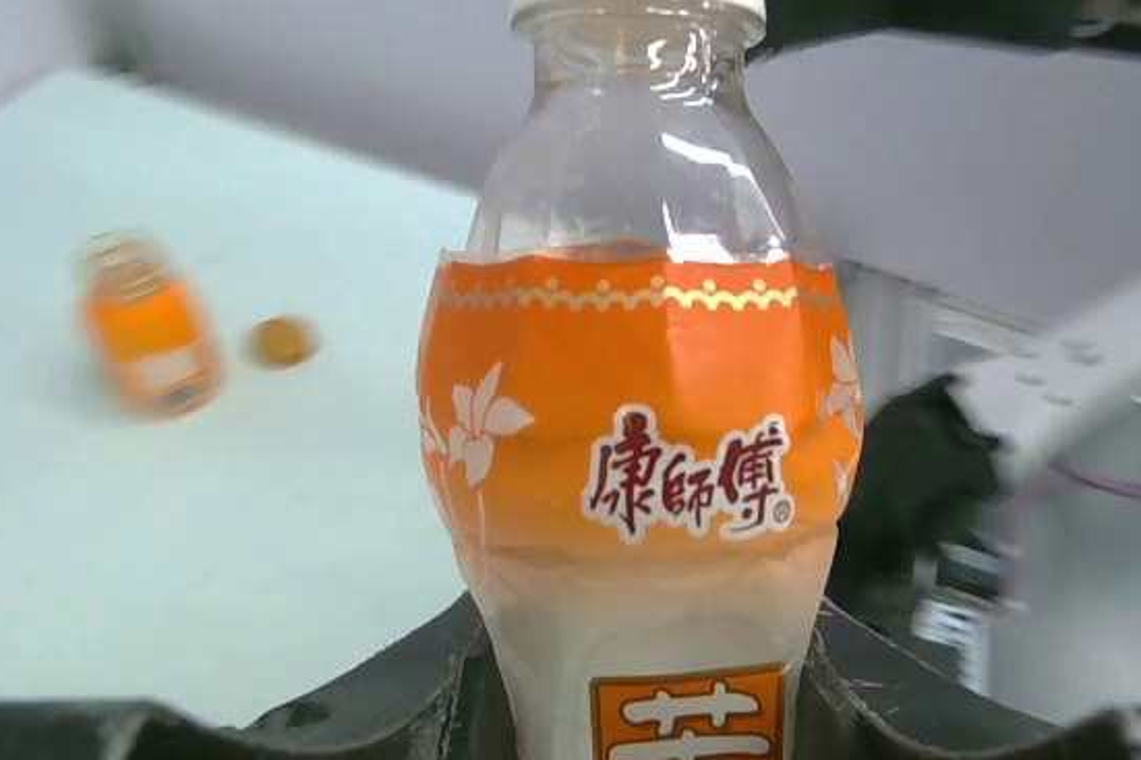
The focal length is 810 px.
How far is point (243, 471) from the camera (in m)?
0.520
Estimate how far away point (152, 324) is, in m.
0.475
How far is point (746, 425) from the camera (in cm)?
8.4
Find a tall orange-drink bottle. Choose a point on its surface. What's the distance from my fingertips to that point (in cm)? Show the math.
Where the fingertips would meet: at (647, 564), depth ~ 14.9 cm
Tall orange-drink bottle: at (638, 377), depth ~ 8.1 cm
Ahead = object depth - fingertip depth = 8.1 - 14.9 = -6.8 cm
Right of the fingertips ~ 0.0 cm
Down from the fingertips ~ -2.7 cm
Distance = sqrt(ahead**2 + right**2 + down**2) = sqrt((-6.8)**2 + 0.0**2 + (-2.7)**2) = 7.3 cm
